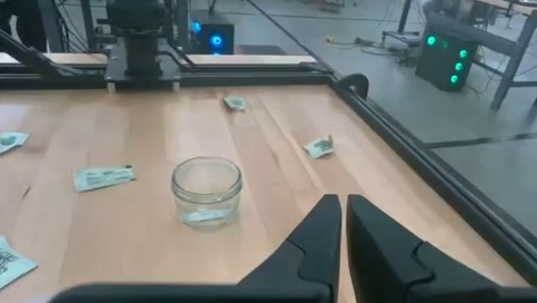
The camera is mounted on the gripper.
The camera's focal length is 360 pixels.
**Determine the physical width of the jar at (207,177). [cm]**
about 6.5 centimetres

